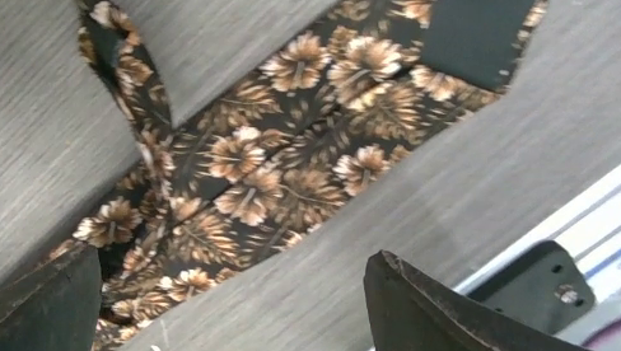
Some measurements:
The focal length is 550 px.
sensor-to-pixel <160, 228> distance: 21.7 centimetres
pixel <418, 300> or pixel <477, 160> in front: pixel <418, 300>
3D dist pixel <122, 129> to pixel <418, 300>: 14.3 centimetres
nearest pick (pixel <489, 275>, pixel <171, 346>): pixel <171, 346>
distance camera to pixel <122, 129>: 20.8 centimetres
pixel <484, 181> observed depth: 28.3 centimetres
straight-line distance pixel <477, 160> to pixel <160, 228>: 15.4 centimetres
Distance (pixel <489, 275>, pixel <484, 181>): 6.7 centimetres
